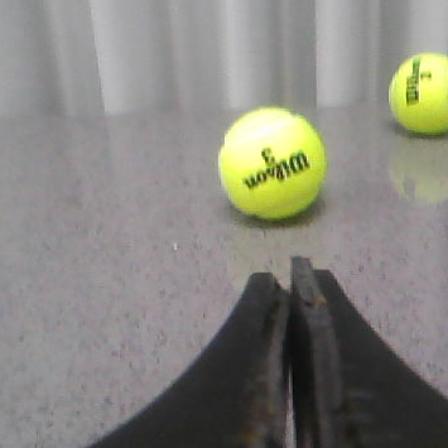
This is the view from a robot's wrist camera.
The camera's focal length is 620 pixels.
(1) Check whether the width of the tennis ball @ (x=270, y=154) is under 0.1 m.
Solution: yes
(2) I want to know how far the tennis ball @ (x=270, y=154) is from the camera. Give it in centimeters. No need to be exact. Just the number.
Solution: 37
